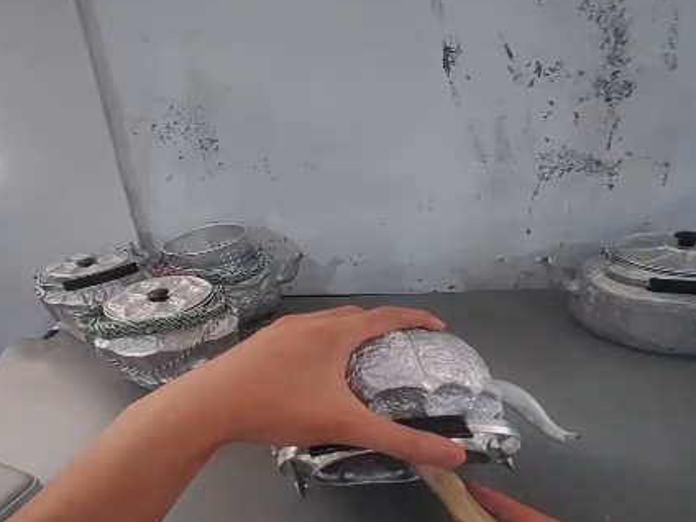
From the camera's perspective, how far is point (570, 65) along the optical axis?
1.786 ft

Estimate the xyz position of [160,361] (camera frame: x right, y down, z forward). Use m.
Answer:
(-0.160, 0.115, 0.414)

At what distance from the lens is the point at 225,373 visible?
23.9cm

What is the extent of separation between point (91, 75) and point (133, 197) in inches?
7.62

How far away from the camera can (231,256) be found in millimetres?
554

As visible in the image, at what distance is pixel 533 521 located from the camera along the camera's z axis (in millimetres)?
251

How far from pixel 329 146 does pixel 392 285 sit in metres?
0.25

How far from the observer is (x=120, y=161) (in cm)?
61.0

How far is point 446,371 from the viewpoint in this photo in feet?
0.96

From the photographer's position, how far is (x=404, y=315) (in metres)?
0.31

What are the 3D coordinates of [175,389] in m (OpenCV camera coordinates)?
(-0.080, 0.080, 0.226)

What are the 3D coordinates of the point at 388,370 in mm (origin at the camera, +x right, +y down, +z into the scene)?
(21, 80, 283)

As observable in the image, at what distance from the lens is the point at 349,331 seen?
0.909ft

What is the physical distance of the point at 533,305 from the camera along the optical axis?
2.344 ft
